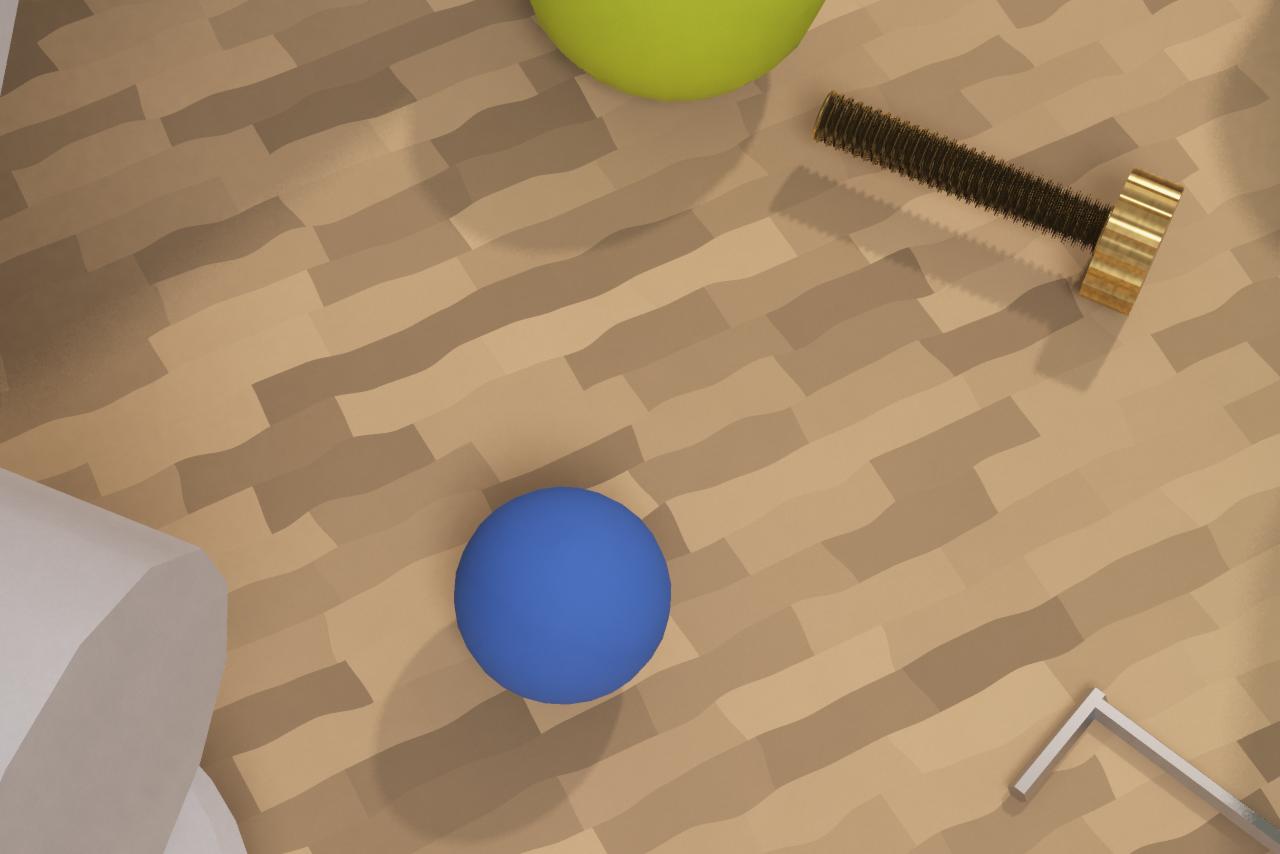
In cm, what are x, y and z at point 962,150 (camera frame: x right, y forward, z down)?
(6.7, 49.6, -5.7)

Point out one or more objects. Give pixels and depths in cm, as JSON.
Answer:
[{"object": "bolt", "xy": [1017, 195], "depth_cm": 49.4}]

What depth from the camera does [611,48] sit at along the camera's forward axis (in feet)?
1.603

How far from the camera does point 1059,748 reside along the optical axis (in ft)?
1.463

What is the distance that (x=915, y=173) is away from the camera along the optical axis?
19.71 inches

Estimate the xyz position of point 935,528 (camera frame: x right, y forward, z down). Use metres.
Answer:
(0.058, 0.473, 0.020)

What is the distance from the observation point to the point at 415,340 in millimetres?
489

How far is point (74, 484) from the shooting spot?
1.535 ft

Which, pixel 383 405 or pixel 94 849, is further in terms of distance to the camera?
pixel 383 405

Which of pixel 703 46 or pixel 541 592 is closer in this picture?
pixel 541 592

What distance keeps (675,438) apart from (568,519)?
0.060 metres

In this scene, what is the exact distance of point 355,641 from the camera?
0.454 m

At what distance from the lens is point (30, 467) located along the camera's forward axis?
469 millimetres

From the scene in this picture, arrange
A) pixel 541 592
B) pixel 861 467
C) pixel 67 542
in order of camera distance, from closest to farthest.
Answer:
pixel 67 542 → pixel 541 592 → pixel 861 467

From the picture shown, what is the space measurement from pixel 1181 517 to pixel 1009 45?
0.400 ft

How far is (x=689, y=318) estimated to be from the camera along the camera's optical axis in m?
0.495

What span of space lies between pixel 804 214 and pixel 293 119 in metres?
0.112
